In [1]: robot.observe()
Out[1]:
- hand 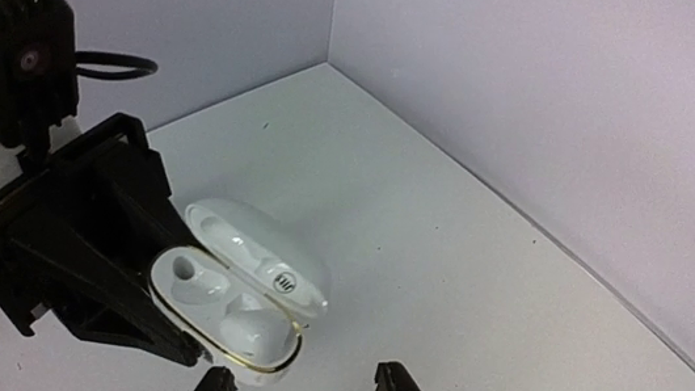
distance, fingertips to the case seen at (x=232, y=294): 43 millimetres
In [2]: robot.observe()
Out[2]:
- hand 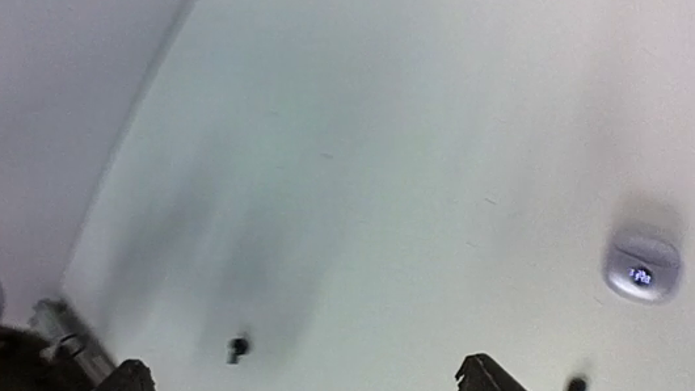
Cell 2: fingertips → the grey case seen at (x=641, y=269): 291 millimetres
